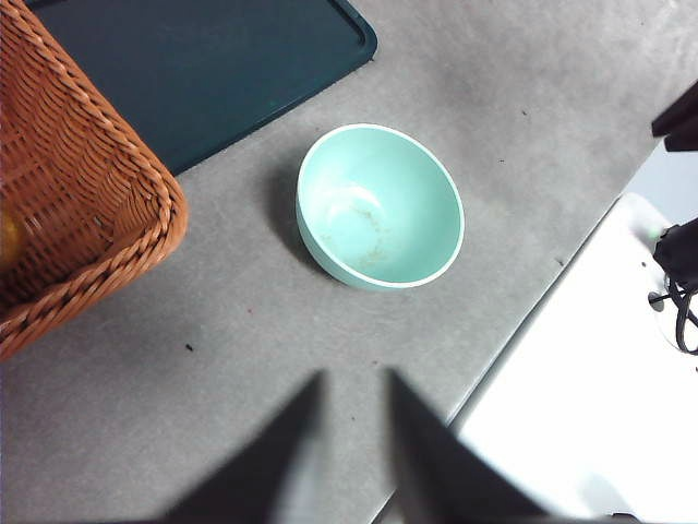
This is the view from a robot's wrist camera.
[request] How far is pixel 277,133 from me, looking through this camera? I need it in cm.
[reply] About 38.2 centimeters
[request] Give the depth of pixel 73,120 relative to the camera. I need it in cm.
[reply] About 27.5 centimeters
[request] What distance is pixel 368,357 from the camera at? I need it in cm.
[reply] About 34.2 centimeters
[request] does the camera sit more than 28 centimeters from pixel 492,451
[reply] Yes
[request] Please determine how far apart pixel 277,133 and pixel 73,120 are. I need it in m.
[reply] About 0.144 meters
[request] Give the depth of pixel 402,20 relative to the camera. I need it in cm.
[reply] About 48.3 centimeters
